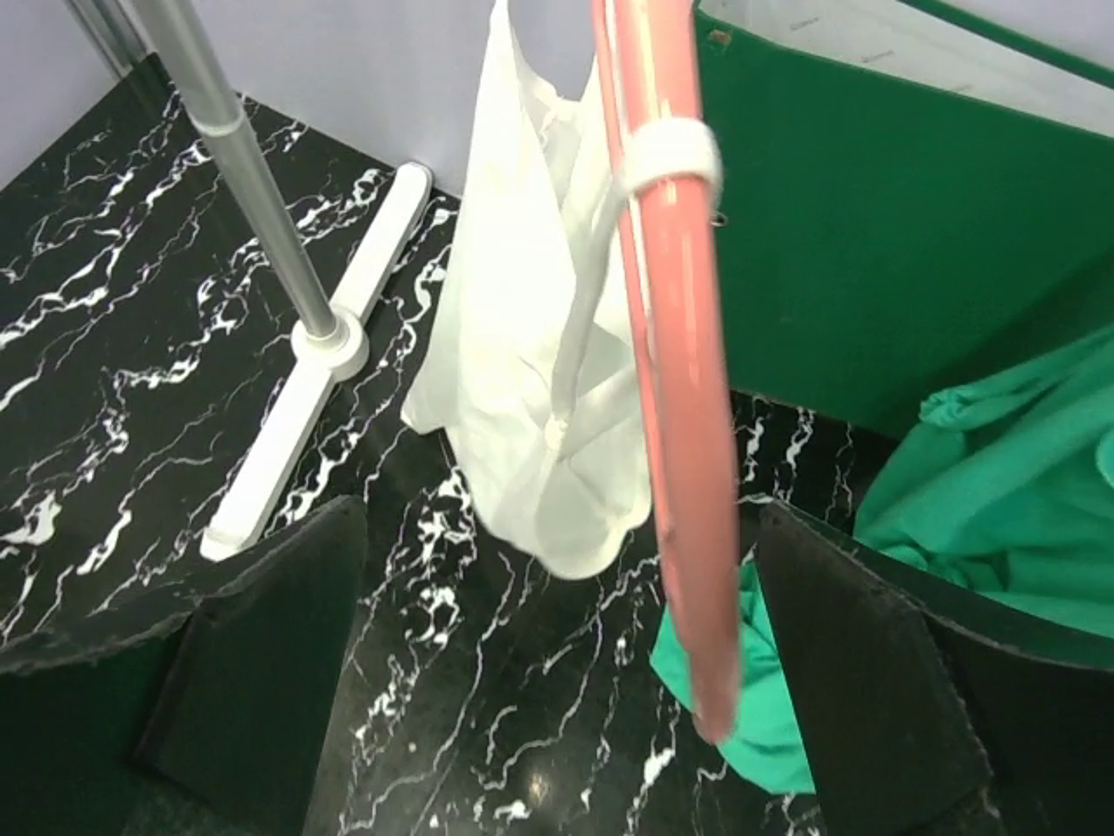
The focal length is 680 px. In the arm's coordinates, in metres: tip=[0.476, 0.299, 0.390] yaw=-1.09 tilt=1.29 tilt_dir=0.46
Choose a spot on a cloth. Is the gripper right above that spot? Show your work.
Cloth: pixel (993, 497)
Spot straight below the gripper: (525, 662)
Offset right in the image ≈ 0.258 m
Offset up in the image ≈ 0.073 m
Image right, in the arm's axes = (cos(yaw), sin(yaw)) = (cos(-1.09), sin(-1.09)) = (0.462, -0.887)
Image up, in the arm's axes = (-sin(yaw), cos(yaw)) = (0.887, 0.462)
Move = offset right × image right + offset up × image up = 0.258 × (0.462, -0.887) + 0.073 × (0.887, 0.462) = (0.184, -0.195) m
New position = tip + move = (0.476, 0.299) + (0.184, -0.195) = (0.660, 0.104) m
Length of the move = √(0.184² + (-0.195)²) = 0.268 m
Lined up (within 0.02 m)? 0.268 ≥ 0.02, so no
